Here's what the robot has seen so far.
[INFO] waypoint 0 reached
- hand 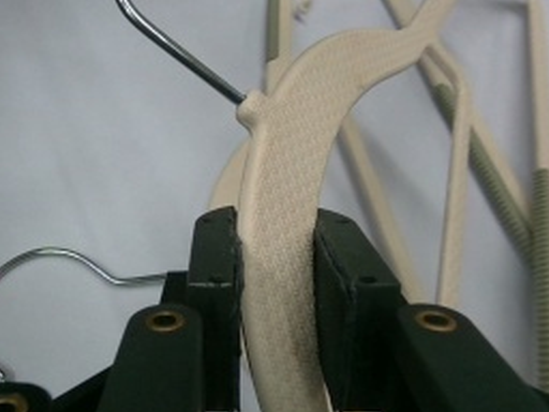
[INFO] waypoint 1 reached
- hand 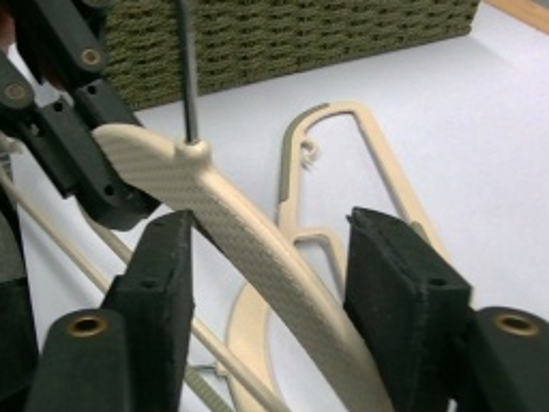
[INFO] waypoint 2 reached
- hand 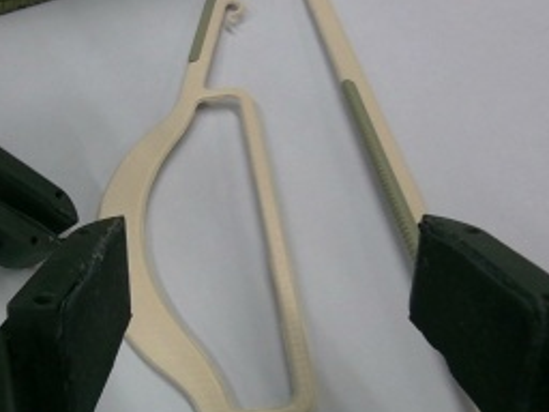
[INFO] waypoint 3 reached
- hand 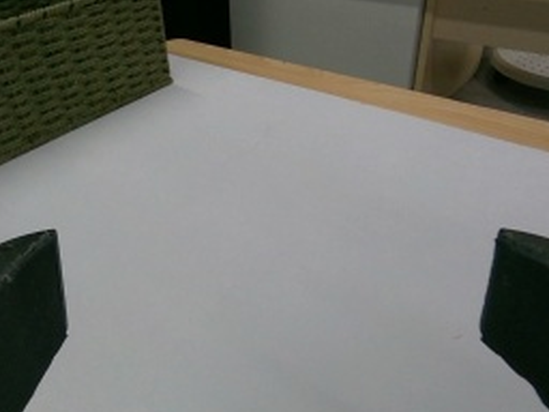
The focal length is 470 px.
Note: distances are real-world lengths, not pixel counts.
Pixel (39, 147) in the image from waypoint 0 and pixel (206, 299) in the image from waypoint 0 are 15.6 cm apart.
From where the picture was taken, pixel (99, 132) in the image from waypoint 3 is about 47.2 cm away.
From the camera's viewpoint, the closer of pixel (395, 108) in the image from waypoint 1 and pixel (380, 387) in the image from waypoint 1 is pixel (380, 387) in the image from waypoint 1.
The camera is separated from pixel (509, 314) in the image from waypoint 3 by 9.4 cm.
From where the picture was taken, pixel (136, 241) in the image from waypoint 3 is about 33.4 cm away.
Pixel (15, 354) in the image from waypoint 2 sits 6.3 cm from the camera.
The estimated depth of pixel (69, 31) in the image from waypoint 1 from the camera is 13.6 cm.
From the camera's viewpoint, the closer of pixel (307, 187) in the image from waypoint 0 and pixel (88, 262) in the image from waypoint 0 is pixel (307, 187) in the image from waypoint 0.
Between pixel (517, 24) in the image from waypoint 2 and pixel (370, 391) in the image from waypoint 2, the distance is 23.9 cm.
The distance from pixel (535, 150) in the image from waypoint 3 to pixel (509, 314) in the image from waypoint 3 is 35.9 cm.
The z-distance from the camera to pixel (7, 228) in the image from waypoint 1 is 109.9 cm.
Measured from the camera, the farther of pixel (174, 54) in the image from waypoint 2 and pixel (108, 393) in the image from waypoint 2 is pixel (174, 54) in the image from waypoint 2.
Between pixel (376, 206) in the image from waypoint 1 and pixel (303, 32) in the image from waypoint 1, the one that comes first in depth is pixel (376, 206) in the image from waypoint 1.
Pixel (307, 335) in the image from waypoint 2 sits 15.8 cm from the camera.
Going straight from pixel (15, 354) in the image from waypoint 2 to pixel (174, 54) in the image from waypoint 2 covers 21.7 cm.
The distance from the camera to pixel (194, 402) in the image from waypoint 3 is 23.2 cm.
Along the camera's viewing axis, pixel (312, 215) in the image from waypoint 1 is 29.1 cm out.
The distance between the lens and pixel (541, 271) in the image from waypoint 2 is 8.0 cm.
